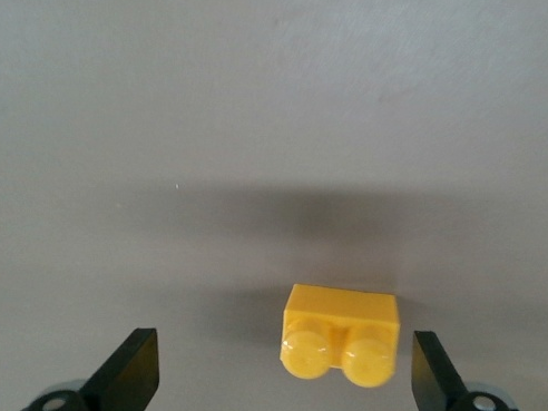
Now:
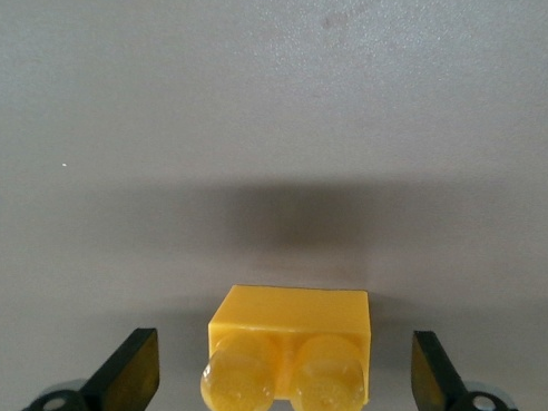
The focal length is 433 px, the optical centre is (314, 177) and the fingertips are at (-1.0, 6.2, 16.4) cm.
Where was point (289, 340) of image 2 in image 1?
[340, 325]
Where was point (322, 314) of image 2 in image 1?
[362, 308]
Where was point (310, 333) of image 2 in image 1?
[354, 321]
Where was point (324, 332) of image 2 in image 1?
[364, 321]
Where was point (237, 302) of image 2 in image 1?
[301, 296]
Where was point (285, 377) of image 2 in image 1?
[338, 351]
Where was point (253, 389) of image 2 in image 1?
[317, 358]
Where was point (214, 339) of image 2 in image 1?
[287, 321]
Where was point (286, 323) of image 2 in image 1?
[337, 313]
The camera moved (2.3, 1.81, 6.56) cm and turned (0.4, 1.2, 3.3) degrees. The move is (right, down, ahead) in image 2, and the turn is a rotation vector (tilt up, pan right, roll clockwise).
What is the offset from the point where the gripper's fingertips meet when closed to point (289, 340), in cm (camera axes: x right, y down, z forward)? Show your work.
In image 1: (340, 325)
Lens distortion: small
Without the rotation = (340, 325) rotated by (-0.4, -1.2, -3.3) degrees = (340, 327)
Shift in x = 340 - 289 = 51 px
Pixels from centre = 340 - 314 = 26 px
Depth = (focal length * move right - pixels from centre * move ahead) / shift = (433 * 2.3 - 26 * 6.56) / 51 = (995.9 - 170.56) / 51 = 825.34 / 51 = 16.2 cm
Right of the camera = (x - centre x) * depth / focal length = (289 - 314) * 16.2 / 433 = -0.9 cm
Down from the camera = (y - centre y) * depth / focal length = (340 - 177) * 16.2 / 433 = 6.1 cm
Offset = (right, down, depth) - fingertips = (-0.9, 6.1, 16.2) - (-1.0, 6.2, 16.4) = (0.1, -0.1, -0.2) cm
Would closing now pinch that exact spot? yes
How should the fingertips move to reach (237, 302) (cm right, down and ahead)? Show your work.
In image 1: (301, 296)
Lens distortion: small
Without the rotation = (301, 296) rotated by (-0.4, -1.2, -3.3) degrees = (299, 300)
Shift in x = 299 - 237 = 62 px
Pixels from centre = 299 - 314 = -15 px
Depth = (focal length * move right - pixels from centre * move ahead) / shift = (433 * 2.3 - (-15) * 6.56) / 62 = (995.9 - (-98.4)) / 62 = 1094.3 / 62 = 17.6 cm
Right of the camera = (x - centre x) * depth / focal length = (237 - 314) * 17.6 / 433 = -3.1 cm
Down from the camera = (y - centre y) * depth / focal length = (302 - 177) * 17.6 / 433 = 5.1 cm
Offset = (right, down, depth) - fingertips = (-3.1, 5.1, 17.6) - (-1.0, 6.2, 16.4) = (-2.1, -1.1, 1.2) cm
Would closing now pinch that exact spot? maybe
